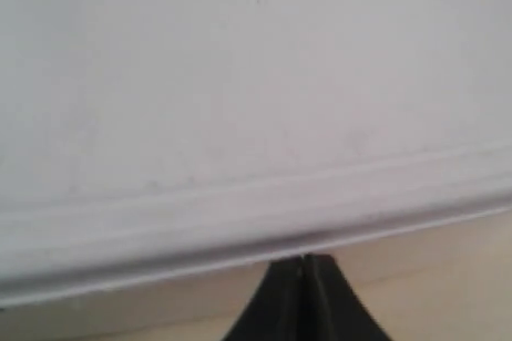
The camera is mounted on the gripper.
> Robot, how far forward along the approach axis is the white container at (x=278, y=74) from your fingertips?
0.029 m.
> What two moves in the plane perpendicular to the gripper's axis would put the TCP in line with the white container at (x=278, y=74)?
Left: 0.006 m, up: 0.043 m.
